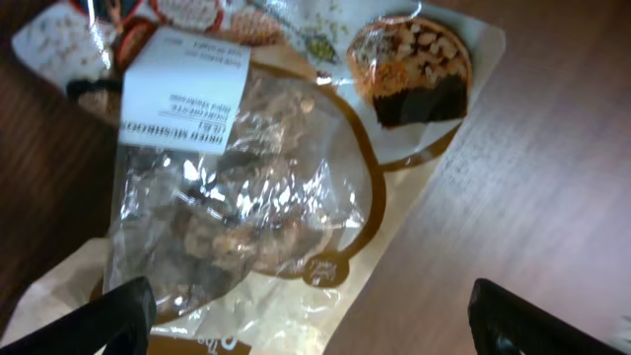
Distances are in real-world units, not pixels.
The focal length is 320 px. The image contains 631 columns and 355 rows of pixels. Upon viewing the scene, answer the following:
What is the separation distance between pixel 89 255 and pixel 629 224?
0.360m

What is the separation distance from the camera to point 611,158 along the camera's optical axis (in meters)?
0.222

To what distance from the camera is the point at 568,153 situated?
0.696 feet

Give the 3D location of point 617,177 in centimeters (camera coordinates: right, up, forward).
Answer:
(21.8, -0.1, 22.7)

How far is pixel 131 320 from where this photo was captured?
0.083 m

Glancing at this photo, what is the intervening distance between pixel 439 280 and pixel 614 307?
0.169 m

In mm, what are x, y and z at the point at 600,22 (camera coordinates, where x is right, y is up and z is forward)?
(177, 95, 195)

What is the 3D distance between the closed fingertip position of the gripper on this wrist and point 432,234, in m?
0.131

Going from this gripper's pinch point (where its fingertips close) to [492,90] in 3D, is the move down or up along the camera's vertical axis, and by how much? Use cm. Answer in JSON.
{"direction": "up", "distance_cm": 8.6}

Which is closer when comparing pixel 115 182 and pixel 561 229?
pixel 115 182

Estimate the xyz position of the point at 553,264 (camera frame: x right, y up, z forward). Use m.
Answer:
(0.176, -0.065, 0.232)

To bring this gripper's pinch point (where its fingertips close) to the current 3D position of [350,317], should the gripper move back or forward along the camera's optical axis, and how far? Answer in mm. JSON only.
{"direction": "forward", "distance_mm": 107}

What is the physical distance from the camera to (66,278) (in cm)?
15.8

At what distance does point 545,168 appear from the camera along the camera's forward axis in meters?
0.211

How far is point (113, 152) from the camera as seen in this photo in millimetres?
152

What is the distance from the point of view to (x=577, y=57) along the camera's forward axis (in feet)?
0.648

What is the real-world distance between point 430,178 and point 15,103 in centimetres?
21.0

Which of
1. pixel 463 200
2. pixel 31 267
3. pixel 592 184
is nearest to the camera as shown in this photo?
pixel 31 267

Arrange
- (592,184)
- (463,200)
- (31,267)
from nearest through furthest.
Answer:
(31,267)
(463,200)
(592,184)

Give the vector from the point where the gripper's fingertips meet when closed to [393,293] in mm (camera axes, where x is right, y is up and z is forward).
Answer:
(52, -40, 111)

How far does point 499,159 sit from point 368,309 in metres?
0.126

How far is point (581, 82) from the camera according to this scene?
0.663ft

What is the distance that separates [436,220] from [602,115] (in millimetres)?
135

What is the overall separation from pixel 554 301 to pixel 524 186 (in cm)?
10.2

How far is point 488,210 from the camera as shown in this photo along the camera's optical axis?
0.682 feet

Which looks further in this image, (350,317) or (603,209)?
(603,209)
